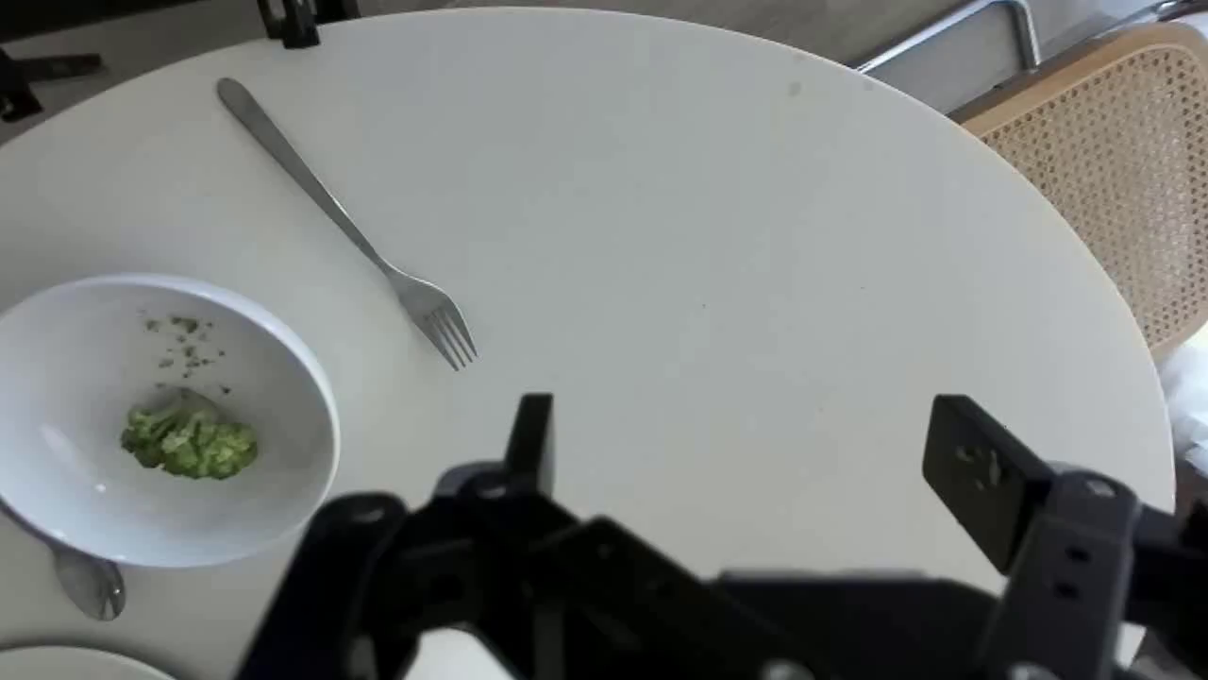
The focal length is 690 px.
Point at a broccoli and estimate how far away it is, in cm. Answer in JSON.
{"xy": [182, 440], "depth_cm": 38.8}
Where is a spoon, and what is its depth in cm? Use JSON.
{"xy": [90, 579], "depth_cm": 43.9}
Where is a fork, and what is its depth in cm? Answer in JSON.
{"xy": [434, 313], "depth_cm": 41.7}
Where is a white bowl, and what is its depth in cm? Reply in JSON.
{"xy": [148, 518], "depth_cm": 41.9}
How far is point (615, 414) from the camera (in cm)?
47.6
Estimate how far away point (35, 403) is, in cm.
36.6
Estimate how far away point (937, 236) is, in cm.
45.9
